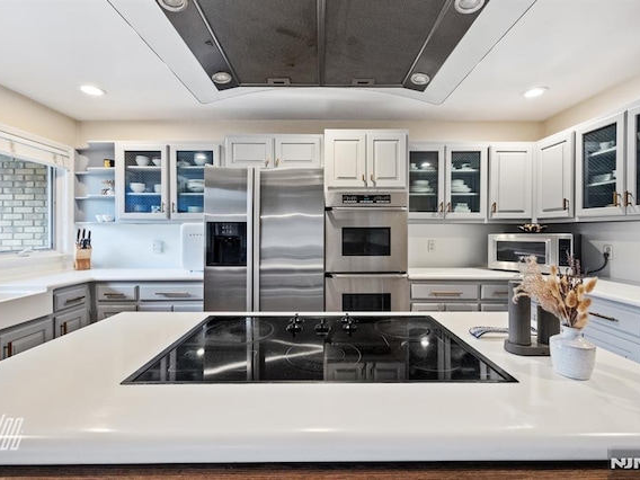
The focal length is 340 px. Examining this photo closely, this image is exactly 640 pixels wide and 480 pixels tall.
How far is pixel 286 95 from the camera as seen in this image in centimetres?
276

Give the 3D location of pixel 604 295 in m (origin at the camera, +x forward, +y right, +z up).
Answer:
(2.04, 1.71, -0.34)

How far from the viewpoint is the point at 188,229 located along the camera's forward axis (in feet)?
10.3

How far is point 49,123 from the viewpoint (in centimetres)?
309

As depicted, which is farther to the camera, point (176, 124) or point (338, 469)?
point (176, 124)

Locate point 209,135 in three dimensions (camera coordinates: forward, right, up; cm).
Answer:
(347, -114, 107)

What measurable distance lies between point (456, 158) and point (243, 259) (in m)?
2.19

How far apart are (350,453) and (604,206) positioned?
277 cm

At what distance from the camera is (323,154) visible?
3053 mm

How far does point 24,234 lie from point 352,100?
313cm

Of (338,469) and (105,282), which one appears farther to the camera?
(105,282)

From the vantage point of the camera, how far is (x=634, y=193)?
7.19 ft

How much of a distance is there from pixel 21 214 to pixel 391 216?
322 centimetres

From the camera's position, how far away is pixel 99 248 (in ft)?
11.5

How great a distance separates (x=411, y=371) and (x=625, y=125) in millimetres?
2472

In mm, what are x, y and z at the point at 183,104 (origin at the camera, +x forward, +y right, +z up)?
(3000, -1221, 1211)

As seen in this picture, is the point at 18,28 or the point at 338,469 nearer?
the point at 338,469

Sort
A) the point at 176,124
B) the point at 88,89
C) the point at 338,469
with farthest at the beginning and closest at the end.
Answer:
1. the point at 176,124
2. the point at 88,89
3. the point at 338,469

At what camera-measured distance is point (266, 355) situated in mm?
1023

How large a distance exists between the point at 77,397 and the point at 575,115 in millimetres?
3920

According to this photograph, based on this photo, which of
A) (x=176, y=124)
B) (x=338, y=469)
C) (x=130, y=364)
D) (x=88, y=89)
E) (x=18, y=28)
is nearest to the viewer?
(x=338, y=469)

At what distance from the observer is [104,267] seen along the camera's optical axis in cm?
350

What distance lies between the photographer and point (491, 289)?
2843 millimetres
